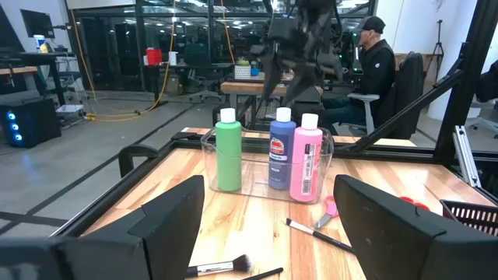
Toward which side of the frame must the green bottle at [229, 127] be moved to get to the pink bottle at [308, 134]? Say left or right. right
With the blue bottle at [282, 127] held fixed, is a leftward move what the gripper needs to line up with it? no
